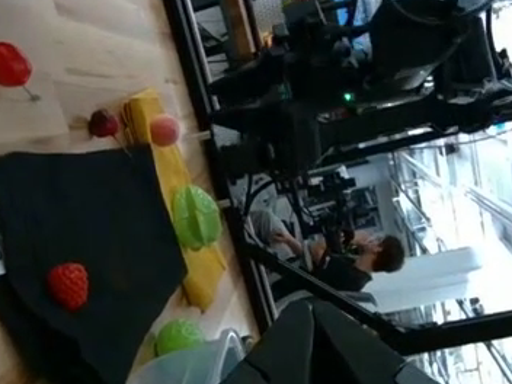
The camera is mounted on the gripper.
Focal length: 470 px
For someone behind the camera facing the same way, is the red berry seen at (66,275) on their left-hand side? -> Yes
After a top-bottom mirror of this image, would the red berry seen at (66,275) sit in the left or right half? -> Left
